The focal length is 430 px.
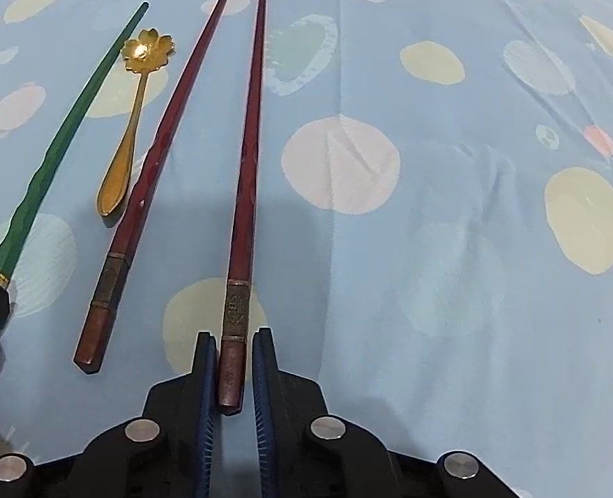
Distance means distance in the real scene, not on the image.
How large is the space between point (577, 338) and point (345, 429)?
0.102m

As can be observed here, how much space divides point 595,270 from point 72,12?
0.341 meters

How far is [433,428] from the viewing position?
11.6 centimetres

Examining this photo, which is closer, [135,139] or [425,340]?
[425,340]

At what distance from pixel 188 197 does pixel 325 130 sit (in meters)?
0.062

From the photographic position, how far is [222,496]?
0.103 metres

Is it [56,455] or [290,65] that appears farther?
[290,65]

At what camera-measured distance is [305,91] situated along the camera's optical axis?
186 millimetres

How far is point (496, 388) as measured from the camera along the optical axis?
0.399ft

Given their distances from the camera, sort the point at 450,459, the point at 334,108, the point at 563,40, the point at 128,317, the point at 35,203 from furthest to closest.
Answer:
the point at 563,40 > the point at 334,108 > the point at 35,203 > the point at 128,317 > the point at 450,459

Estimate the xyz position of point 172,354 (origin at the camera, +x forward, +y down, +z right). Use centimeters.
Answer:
(12.5, 3.3, -4.0)

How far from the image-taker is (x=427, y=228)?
0.150 metres

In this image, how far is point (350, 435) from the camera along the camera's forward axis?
7.8 centimetres

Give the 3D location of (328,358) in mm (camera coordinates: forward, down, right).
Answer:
(126, 32, 7)

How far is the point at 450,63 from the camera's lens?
20.1cm

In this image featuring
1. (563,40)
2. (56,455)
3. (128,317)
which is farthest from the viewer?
(563,40)

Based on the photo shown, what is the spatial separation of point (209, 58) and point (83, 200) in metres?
0.099

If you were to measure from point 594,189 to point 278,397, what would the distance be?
16.5cm

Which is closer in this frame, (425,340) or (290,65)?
(425,340)

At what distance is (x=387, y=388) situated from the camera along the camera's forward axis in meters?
0.122

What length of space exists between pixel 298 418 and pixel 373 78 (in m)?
0.160

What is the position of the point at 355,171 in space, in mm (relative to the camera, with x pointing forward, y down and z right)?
(163, -29, 19)

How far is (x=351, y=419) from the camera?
11.7cm
